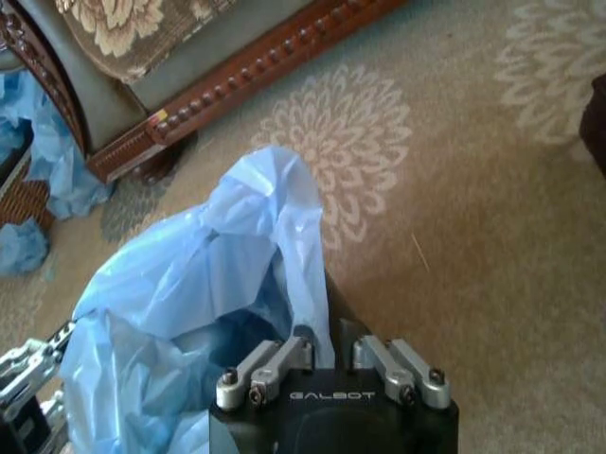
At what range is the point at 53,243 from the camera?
114.5 cm

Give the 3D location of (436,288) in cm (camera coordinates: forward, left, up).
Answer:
(46.3, -19.8, -6.3)

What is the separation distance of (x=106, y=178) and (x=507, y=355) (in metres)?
1.034

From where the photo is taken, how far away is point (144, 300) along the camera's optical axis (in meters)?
0.265

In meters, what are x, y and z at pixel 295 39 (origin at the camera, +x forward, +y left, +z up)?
(0.693, 0.022, 0.329)

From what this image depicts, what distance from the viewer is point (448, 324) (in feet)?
1.429

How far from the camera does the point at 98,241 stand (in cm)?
100.1

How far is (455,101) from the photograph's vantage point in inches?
23.06

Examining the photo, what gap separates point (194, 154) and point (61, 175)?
0.467 meters

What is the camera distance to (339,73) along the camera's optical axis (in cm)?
78.5

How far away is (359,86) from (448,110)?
22.3 cm

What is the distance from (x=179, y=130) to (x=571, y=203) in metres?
0.842

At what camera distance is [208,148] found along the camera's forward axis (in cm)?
92.9

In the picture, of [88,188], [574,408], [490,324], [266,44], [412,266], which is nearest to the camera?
[574,408]

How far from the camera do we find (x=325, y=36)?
0.689 m

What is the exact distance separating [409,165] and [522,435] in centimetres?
35.6

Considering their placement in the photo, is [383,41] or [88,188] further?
[88,188]

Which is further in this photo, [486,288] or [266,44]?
[266,44]

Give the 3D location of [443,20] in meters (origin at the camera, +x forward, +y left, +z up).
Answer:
(0.687, -0.310, 0.359)

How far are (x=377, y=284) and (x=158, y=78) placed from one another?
0.639 m

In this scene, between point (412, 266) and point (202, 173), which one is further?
point (202, 173)

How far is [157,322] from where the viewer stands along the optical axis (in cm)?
26.3

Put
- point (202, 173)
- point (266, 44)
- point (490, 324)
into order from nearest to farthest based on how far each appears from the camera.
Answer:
point (490, 324) → point (266, 44) → point (202, 173)
